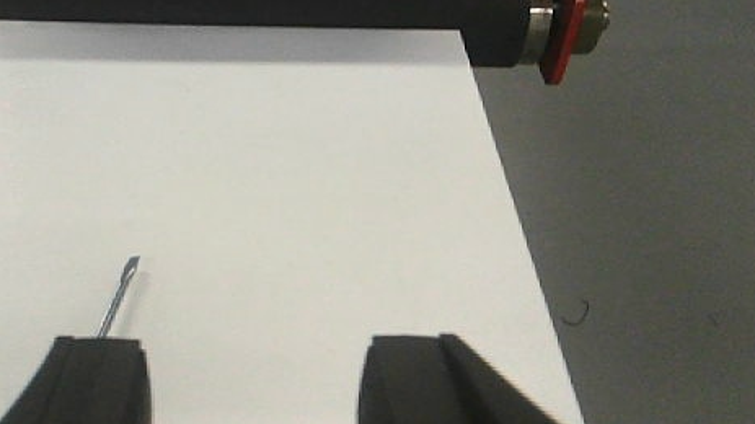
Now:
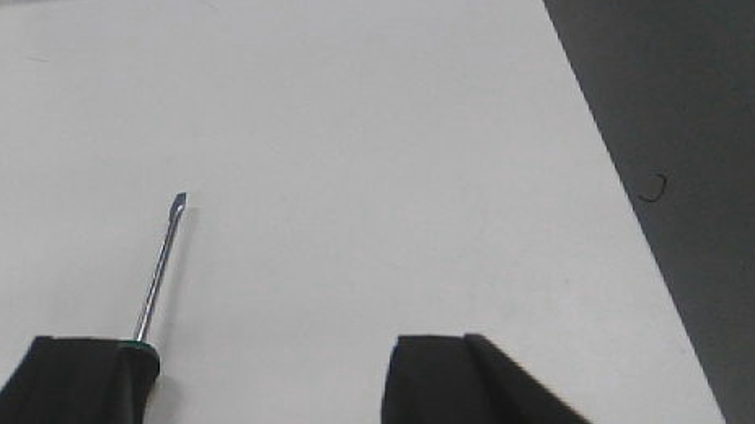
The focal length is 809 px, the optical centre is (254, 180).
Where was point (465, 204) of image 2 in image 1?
[401, 302]
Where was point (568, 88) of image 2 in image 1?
[504, 208]
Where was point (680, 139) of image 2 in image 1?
[604, 272]
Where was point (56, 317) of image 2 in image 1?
out of view
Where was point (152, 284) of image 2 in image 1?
hidden
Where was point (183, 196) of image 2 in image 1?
[135, 260]
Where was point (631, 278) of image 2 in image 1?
[544, 388]
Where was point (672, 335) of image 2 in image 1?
out of view
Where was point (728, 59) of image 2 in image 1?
[653, 203]
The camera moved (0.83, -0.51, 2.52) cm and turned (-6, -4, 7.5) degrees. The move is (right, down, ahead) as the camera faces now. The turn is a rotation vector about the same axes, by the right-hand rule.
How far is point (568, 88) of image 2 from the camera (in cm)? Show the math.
Match in image 1: (504, 208)
Lens distortion: small
Corrected for the turn = (504, 208) rotated by (6, 4, -7.5) degrees = (564, 85)
Parallax in x = 564 - 568 = -4 px, too small to triangulate
Depth by eye: about 47.1 cm
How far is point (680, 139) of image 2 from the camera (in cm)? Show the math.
Match in image 1: (604, 272)
Lens distortion: small
Corrected for the turn = (604, 272) rotated by (6, 4, -7.5) degrees = (676, 137)
Parallax in x = 676 - 680 = -4 px, too small to triangulate
Depth by eye: about 142.4 cm
